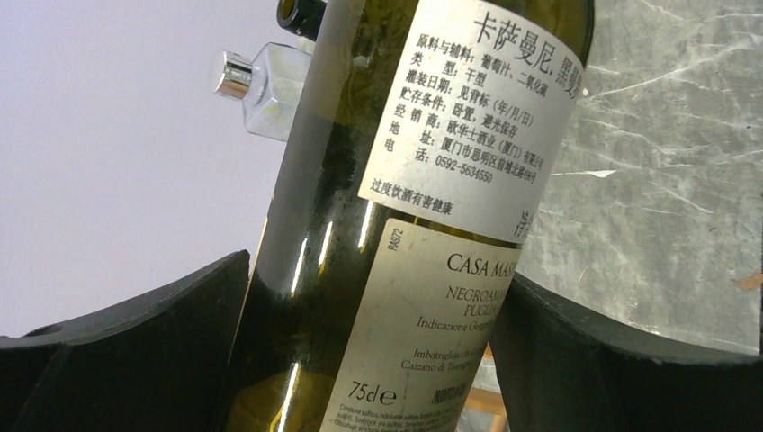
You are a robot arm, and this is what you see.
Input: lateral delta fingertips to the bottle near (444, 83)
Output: Right 1.9 centimetres.
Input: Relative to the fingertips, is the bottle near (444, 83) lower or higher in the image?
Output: Higher.
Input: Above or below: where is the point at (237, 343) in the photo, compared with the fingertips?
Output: Below.
